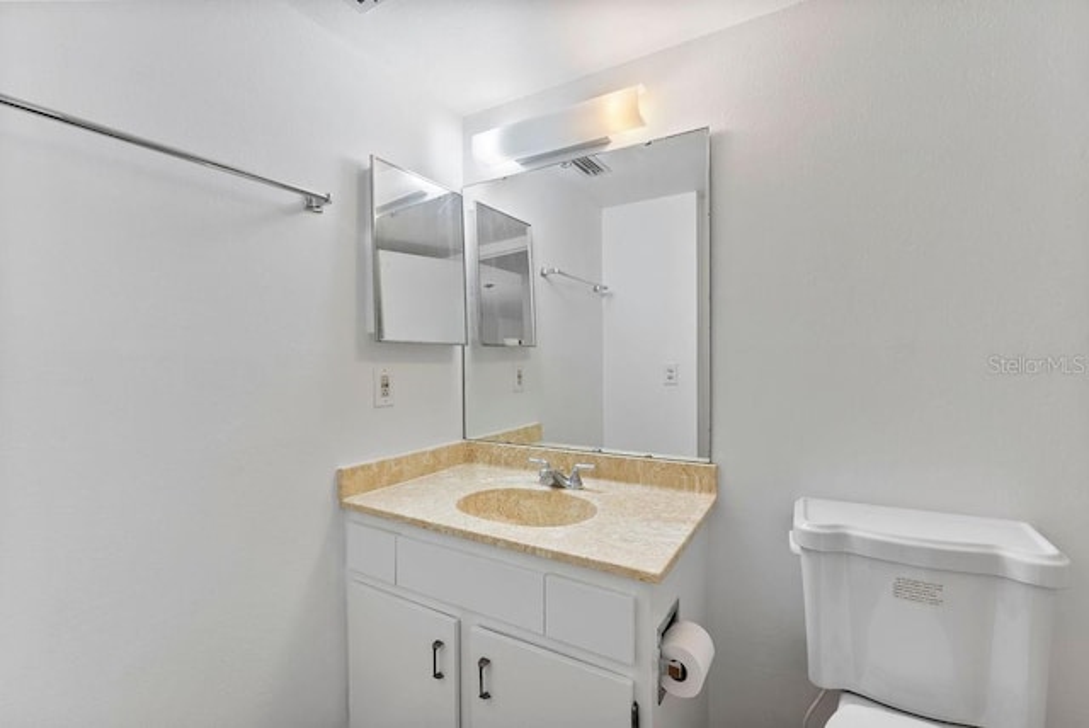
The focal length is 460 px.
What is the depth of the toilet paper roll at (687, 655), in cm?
102.8
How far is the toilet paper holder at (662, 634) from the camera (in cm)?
103.7
